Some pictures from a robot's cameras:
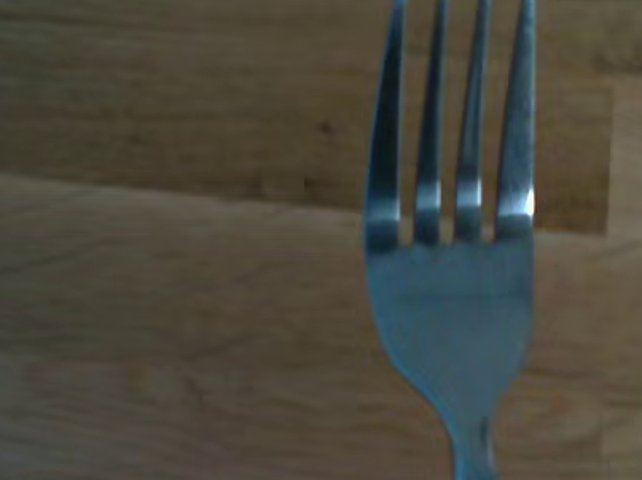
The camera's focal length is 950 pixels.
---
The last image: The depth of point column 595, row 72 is 0.29 m.
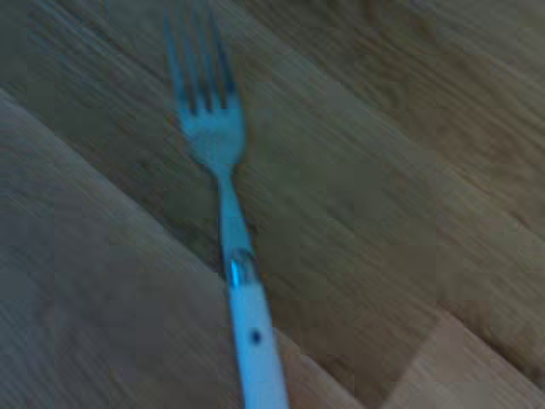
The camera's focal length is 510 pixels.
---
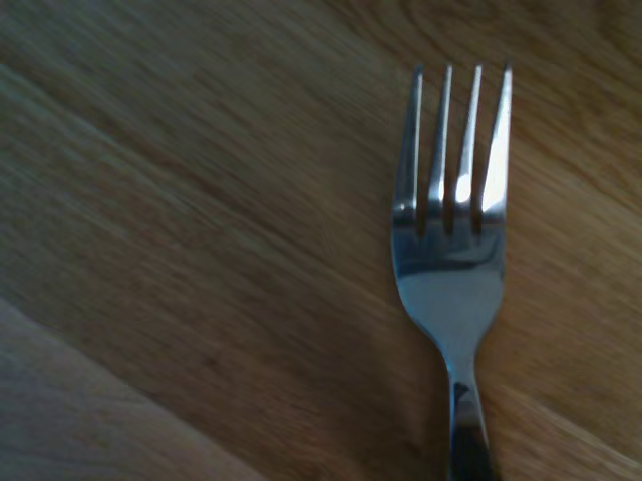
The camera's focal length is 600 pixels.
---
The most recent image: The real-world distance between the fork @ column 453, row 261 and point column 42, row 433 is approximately 0.11 m.
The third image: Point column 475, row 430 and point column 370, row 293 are 0.04 m apart.
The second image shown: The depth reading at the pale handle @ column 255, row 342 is 0.20 m.
